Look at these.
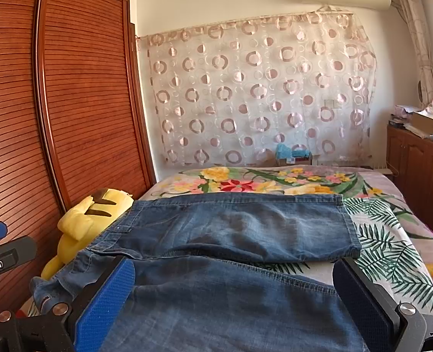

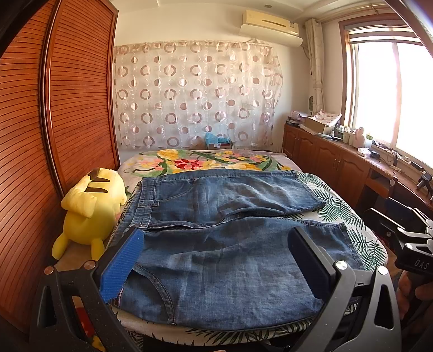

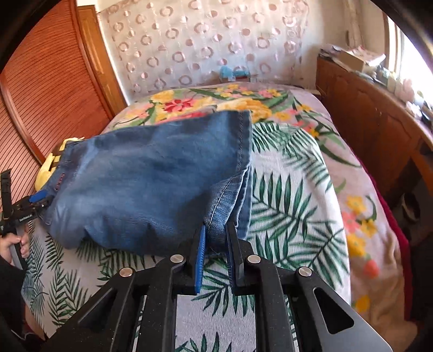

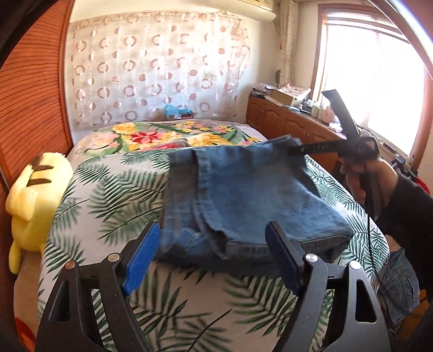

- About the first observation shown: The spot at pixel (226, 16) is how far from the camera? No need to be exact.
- Measured from the camera, the spot at pixel (226, 16) is 194cm away.
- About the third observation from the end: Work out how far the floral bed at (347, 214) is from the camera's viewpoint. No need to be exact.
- The floral bed at (347, 214) has a depth from the camera of 40cm.
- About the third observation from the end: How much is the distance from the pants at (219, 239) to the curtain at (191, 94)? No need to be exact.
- A string stretched from the pants at (219, 239) to the curtain at (191, 94) would measure 199cm.
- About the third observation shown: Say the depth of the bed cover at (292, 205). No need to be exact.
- From where the picture was taken, the bed cover at (292, 205) is about 17cm away.
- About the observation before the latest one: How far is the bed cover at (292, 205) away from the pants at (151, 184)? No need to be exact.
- A straight line from the bed cover at (292, 205) to the pants at (151, 184) would be 16cm long.
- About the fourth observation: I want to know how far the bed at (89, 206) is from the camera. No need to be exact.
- The bed at (89, 206) has a depth from the camera of 23cm.
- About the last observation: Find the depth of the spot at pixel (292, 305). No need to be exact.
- The spot at pixel (292, 305) is at a depth of 14cm.
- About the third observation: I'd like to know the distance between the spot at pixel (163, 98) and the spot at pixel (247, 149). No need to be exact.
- The distance of the spot at pixel (163, 98) from the spot at pixel (247, 149) is about 116cm.
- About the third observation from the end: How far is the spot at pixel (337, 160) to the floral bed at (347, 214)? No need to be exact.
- The segment joining the spot at pixel (337, 160) and the floral bed at (347, 214) has a length of 126cm.
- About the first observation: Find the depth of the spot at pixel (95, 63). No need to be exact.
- The spot at pixel (95, 63) sits 111cm from the camera.
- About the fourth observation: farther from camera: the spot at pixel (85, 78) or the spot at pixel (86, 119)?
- Checking the spot at pixel (85, 78) against the spot at pixel (86, 119), the farther from the camera turns out to be the spot at pixel (86, 119).
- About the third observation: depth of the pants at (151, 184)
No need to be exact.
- The distance between the camera and the pants at (151, 184) comes out to 19cm.
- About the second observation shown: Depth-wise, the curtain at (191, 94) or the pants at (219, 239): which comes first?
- The nearer to the camera, of the curtain at (191, 94) and the pants at (219, 239), is the pants.
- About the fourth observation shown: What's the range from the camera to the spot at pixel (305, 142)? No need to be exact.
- The camera is separated from the spot at pixel (305, 142) by 139cm.
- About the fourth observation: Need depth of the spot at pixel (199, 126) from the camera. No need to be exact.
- The z-distance from the camera to the spot at pixel (199, 126) is 131cm.
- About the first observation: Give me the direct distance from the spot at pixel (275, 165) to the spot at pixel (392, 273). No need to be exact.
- The segment joining the spot at pixel (275, 165) and the spot at pixel (392, 273) has a length of 195cm.
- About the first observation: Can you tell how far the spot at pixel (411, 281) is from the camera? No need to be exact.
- The range from the camera to the spot at pixel (411, 281) is 20cm.
